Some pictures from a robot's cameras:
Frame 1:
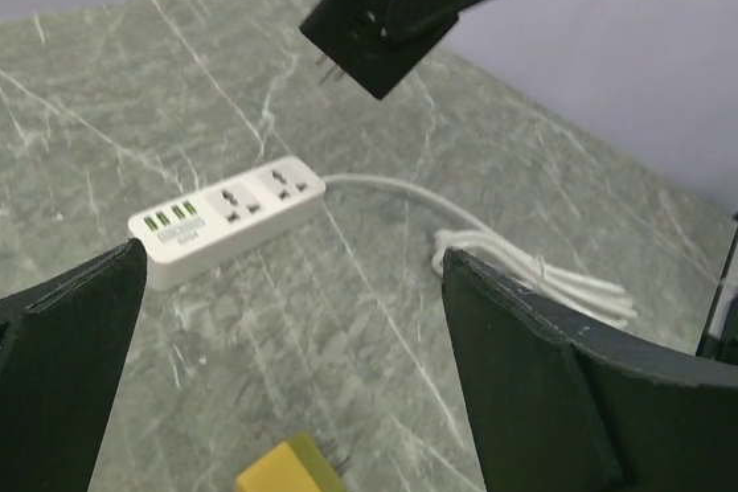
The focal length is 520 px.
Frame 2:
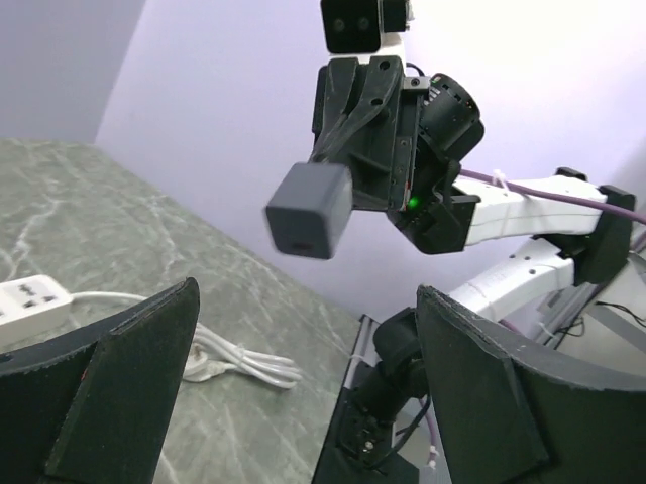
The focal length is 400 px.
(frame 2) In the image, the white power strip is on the left.
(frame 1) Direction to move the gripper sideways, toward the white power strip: left.
